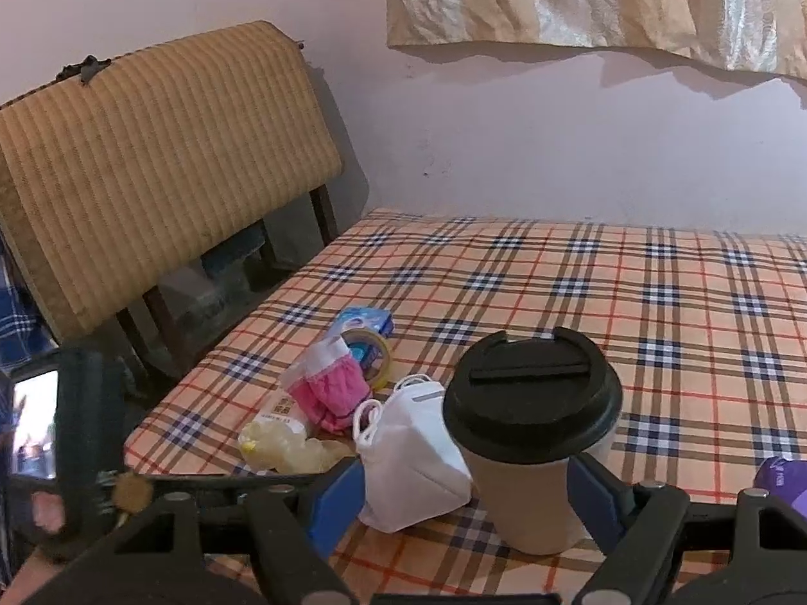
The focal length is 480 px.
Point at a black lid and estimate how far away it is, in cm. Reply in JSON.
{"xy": [525, 402], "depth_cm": 20.0}
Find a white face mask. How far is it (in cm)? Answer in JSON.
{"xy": [418, 477], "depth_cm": 28.4}
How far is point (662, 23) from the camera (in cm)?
68.9
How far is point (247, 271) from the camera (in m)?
1.491
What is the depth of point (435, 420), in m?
0.316
